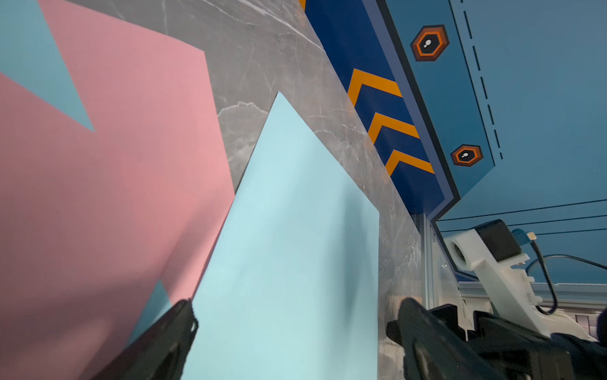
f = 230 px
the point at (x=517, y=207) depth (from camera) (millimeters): 446
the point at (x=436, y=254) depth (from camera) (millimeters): 523
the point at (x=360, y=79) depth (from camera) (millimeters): 385
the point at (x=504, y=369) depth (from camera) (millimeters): 169
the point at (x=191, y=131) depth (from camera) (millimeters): 131
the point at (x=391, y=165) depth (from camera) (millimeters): 475
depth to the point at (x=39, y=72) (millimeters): 85
